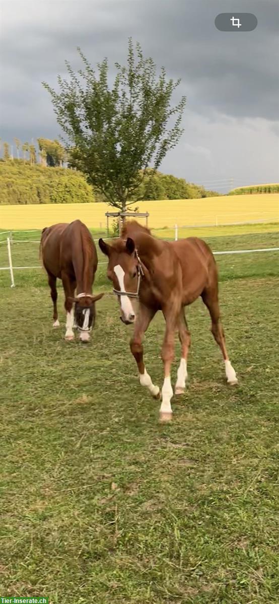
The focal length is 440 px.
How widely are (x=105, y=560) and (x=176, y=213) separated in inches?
1634

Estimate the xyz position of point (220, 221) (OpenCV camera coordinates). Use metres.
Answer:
(6.60, -6.56, 35.47)

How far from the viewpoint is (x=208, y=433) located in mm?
3484

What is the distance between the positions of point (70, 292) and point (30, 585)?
16.1 feet

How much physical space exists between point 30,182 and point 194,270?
5914cm

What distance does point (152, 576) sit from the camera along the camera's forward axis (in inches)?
81.3

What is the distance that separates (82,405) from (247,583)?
2447 millimetres

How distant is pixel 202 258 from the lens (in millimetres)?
4520

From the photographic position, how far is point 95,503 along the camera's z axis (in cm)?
264

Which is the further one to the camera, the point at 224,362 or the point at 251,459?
the point at 224,362

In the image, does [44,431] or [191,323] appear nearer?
[44,431]

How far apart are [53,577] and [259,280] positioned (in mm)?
10031

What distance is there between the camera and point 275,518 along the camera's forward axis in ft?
7.98

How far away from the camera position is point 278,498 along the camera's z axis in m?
2.60

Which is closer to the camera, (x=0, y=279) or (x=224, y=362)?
(x=224, y=362)

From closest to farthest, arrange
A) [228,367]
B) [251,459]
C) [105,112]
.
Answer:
[251,459], [228,367], [105,112]

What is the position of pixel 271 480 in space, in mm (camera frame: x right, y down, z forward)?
(849, 1146, 2807)

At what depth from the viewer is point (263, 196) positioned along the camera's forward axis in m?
51.9

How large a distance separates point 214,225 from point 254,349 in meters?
24.6

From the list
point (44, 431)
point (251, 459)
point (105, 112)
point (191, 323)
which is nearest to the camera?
point (251, 459)

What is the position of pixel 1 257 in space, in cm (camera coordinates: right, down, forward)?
(-661, -214, 2098)

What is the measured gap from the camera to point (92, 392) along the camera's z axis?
4523 mm

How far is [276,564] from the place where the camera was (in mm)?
2086
